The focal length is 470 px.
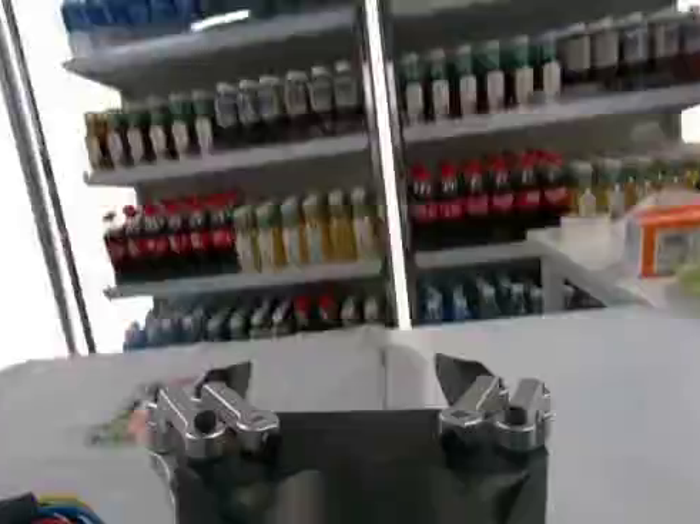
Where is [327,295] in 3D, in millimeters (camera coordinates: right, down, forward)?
(-73, 105, 1480)

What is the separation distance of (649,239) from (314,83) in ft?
3.166

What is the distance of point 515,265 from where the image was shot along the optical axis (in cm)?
152.2

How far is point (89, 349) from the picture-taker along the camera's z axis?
55.48 inches

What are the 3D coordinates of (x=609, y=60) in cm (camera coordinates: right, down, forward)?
(67.9, -52.7, 126.2)

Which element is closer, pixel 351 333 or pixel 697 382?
pixel 697 382

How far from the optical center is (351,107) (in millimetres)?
1356

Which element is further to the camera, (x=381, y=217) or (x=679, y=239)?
(x=381, y=217)

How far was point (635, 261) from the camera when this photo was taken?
759 mm

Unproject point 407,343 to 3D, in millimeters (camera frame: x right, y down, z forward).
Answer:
(71, 103, 594)

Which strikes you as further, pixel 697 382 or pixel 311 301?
pixel 311 301

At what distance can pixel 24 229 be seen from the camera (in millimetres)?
2147

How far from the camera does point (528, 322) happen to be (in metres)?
0.618

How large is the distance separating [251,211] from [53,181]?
572 mm

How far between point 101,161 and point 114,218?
17.9 cm

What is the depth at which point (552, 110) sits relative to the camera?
126.9 cm

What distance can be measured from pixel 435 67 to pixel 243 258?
2.531 ft

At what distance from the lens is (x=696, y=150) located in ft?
4.211

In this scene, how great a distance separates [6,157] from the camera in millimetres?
2084

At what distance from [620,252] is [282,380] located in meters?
0.707

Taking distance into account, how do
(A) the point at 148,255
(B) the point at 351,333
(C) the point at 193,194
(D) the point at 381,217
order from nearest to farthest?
(B) the point at 351,333 < (D) the point at 381,217 < (A) the point at 148,255 < (C) the point at 193,194

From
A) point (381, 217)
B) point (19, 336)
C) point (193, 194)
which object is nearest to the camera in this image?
point (381, 217)

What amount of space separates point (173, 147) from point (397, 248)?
75.5cm
